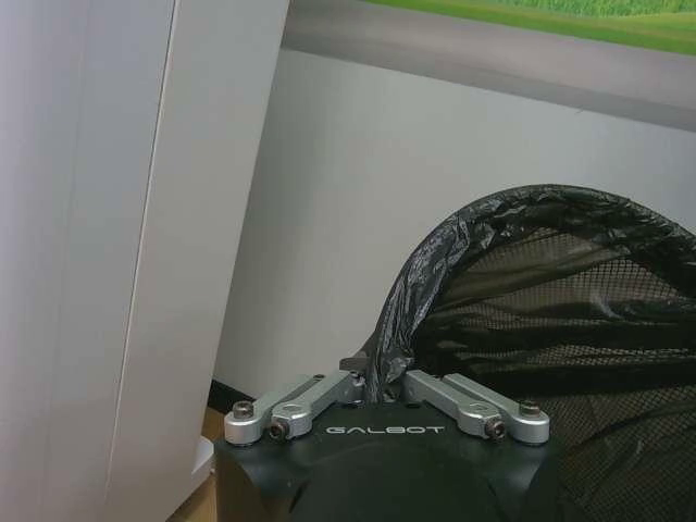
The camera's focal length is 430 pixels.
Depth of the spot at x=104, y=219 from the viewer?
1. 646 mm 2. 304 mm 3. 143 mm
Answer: 2
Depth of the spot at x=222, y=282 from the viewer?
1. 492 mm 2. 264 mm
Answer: 1
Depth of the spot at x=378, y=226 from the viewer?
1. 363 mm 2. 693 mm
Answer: 2
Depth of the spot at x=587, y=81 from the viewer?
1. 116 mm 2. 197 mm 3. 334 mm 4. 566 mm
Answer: 4
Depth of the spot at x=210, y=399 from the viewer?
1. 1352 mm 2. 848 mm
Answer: 2
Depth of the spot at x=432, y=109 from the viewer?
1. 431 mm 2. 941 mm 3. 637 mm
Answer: 3
